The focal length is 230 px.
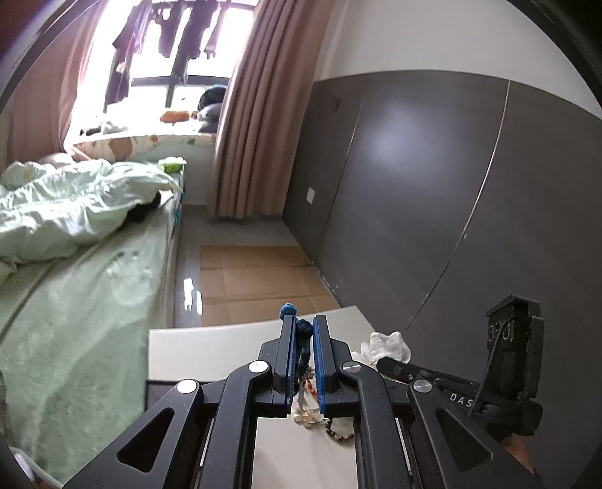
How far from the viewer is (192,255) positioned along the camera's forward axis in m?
1.25

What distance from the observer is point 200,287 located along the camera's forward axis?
105.8 centimetres

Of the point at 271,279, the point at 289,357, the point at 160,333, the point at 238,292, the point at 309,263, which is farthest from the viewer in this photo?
the point at 309,263

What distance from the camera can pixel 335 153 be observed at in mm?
1173

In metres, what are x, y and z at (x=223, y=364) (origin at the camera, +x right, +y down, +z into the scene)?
(-0.126, 0.162, 0.327)

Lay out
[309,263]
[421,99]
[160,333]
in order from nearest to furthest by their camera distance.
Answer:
[160,333], [421,99], [309,263]

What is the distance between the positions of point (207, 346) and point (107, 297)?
253mm

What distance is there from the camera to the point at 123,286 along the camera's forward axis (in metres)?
0.39

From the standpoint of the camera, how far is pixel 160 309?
474 millimetres

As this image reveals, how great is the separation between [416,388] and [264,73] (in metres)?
1.64

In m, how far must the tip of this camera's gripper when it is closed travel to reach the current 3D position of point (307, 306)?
1.01

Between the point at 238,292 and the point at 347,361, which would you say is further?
the point at 238,292

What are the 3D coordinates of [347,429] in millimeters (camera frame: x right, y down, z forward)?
(66, 248, 275)

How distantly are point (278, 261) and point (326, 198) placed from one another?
0.47 m

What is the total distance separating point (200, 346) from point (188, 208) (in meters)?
1.54

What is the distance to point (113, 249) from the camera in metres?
0.47

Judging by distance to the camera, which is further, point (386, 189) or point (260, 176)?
point (260, 176)

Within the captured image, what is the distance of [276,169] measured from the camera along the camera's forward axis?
5.169 ft

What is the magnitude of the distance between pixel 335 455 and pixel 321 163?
138.8 cm

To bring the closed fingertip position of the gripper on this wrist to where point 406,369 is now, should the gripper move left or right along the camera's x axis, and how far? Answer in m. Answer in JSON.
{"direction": "right", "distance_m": 0.100}

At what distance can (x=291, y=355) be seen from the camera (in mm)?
85

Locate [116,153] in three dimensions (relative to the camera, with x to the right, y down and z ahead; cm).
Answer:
(-130.9, -76.5, 110.3)

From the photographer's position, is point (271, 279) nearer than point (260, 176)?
Yes

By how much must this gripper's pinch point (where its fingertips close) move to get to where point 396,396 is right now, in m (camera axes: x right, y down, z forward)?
(0.032, 0.011, -0.066)

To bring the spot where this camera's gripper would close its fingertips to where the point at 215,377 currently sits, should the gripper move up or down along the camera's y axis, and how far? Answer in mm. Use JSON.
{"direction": "down", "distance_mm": 141}

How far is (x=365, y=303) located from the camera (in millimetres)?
1005

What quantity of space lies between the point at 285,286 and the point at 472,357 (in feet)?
3.09
